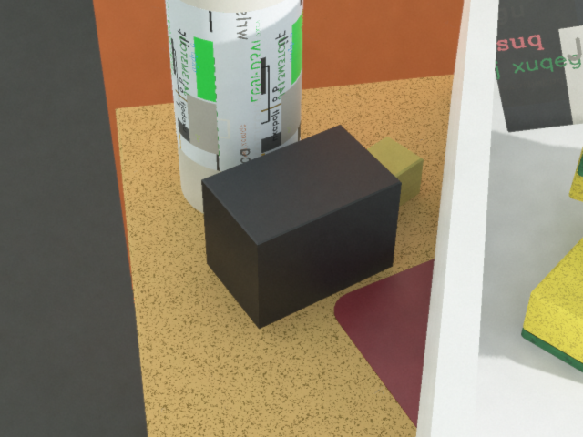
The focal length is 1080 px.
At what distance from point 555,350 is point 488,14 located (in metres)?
0.185

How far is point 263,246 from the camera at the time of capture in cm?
55.6

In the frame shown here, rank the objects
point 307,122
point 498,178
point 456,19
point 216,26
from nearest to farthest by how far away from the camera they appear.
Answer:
1. point 216,26
2. point 498,178
3. point 307,122
4. point 456,19

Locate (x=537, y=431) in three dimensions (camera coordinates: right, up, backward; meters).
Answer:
(0.125, -0.108, -0.548)

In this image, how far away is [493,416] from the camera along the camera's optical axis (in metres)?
0.554

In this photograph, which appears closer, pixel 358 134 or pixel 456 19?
pixel 358 134

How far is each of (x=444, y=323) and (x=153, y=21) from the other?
1.966 ft

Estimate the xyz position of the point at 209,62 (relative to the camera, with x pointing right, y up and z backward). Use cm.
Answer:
(-4.5, 8.4, -58.2)

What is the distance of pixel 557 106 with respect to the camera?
1.916 feet

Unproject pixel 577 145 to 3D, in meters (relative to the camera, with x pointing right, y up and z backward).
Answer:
(0.190, 0.049, -0.713)

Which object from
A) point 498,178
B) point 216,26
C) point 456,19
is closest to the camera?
point 216,26

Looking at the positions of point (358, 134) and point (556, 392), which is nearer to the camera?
point (556, 392)

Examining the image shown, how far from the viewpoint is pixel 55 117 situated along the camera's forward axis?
1753 mm

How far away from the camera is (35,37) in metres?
1.918

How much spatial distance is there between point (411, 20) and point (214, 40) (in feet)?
1.399

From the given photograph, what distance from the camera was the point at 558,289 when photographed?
57.0cm

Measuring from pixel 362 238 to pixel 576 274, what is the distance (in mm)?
117

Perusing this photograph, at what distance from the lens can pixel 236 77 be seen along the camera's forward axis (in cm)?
58.7

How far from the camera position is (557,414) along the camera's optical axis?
55.5 centimetres

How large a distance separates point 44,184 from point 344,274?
1.104 metres

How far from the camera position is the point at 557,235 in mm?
651

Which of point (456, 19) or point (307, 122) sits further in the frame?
point (456, 19)

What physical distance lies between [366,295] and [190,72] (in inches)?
6.33
